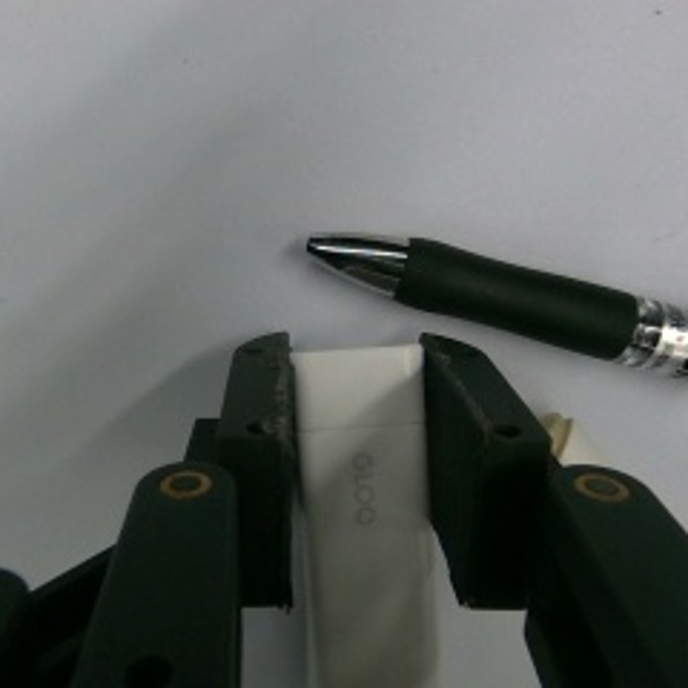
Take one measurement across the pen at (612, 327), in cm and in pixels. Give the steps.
Physical size ≈ 1.1 cm
Edge pixels: (604, 357), (622, 294)
Size in the image = √((622 - 604)² + (357 - 294)²) = 66 px
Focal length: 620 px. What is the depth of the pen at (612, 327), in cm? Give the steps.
Distance = focal length × physical size / size in the image = 620 × 1.1 / 66 = 10.3 cm
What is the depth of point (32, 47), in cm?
10.9
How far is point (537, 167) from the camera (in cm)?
10.9
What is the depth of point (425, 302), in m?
0.10
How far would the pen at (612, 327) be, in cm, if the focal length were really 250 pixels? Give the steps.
Distance = focal length × physical size / size in the image = 250 × 1.1 / 66 = 4.2 cm
